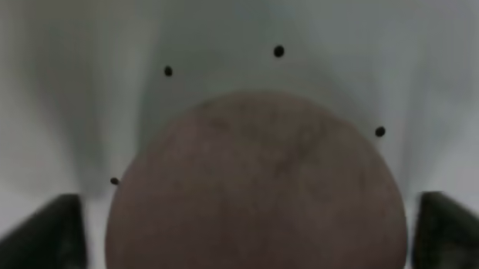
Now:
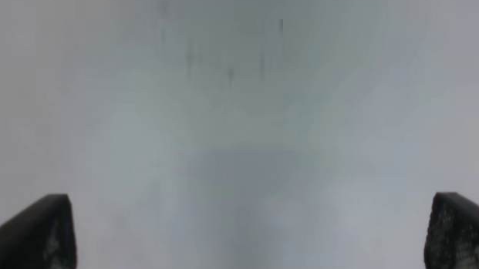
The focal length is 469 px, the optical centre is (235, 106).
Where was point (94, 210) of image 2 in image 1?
out of view
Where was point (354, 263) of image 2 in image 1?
out of view
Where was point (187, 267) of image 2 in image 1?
out of view
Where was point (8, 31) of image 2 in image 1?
out of view
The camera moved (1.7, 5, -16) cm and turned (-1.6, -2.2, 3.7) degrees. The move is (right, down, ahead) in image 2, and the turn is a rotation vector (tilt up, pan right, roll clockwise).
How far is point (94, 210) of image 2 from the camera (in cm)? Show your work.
In image 1: out of view, so can't triangulate
Depth ≈ 27.4 cm
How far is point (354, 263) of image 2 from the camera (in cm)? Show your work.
In image 1: out of view, so can't triangulate
Depth ≈ 27.8 cm
